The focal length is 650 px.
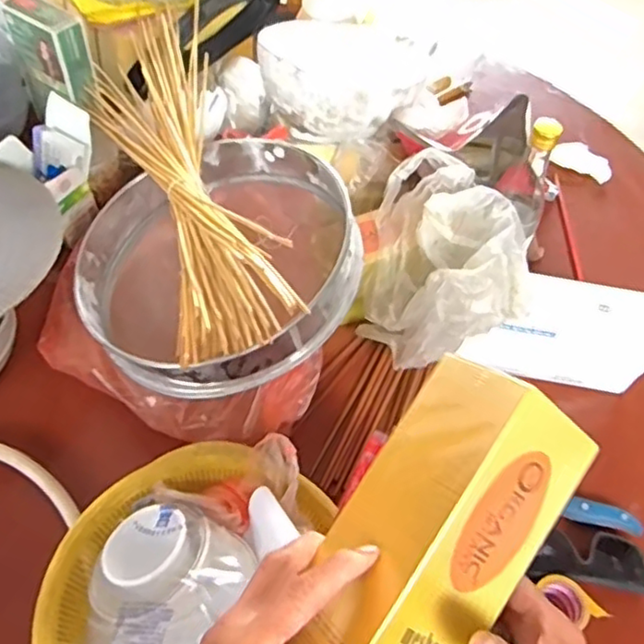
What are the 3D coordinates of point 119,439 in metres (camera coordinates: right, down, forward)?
(-0.270, 0.157, 0.866)

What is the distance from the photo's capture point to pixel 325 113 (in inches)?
30.91

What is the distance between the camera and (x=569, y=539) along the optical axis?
644 mm

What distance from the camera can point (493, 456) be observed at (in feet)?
1.05

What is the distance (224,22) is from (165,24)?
152 millimetres

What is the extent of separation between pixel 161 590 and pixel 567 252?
70.0 cm

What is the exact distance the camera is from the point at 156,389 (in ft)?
2.23

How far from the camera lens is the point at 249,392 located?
0.67 metres

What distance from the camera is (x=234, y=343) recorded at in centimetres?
60.8

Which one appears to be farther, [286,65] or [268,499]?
[286,65]

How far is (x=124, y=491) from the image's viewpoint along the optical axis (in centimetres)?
59.5

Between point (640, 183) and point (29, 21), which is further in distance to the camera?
point (640, 183)

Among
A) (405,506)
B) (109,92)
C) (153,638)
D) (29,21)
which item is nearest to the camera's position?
(405,506)

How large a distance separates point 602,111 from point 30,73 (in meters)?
2.13

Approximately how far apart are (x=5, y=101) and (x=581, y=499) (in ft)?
3.02

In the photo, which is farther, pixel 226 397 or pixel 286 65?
pixel 286 65

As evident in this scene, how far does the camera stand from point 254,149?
2.527 feet

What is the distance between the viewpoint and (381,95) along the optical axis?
77.0cm

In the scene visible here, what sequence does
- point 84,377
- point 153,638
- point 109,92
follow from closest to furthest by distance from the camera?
point 153,638, point 84,377, point 109,92

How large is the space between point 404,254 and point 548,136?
18.8 centimetres

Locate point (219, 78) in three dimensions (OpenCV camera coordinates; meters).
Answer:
(-0.168, -0.397, 1.060)

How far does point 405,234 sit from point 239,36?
0.53 m

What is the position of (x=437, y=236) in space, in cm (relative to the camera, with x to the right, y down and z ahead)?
(12.2, -9.0, 68.5)
